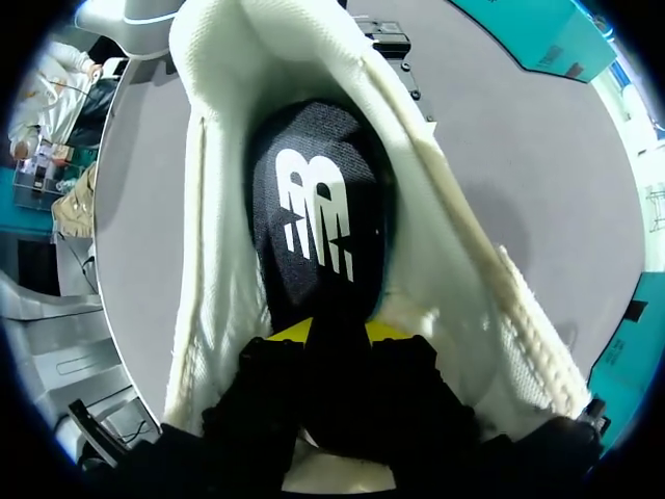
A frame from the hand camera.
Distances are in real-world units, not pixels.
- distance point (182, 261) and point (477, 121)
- 26.3 centimetres
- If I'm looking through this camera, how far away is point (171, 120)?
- 16.2 centimetres
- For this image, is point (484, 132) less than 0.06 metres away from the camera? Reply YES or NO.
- NO
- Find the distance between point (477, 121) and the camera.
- 12.8 centimetres
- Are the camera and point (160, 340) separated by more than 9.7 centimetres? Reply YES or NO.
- YES
